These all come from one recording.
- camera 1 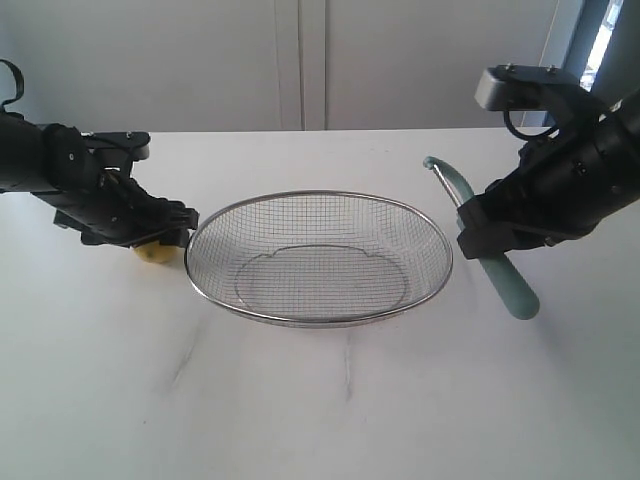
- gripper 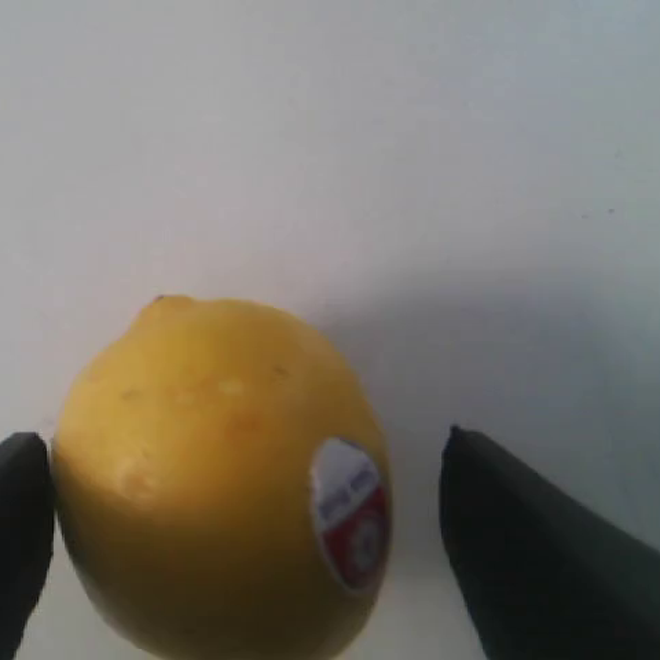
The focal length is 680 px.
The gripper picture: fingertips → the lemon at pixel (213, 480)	0.03 m
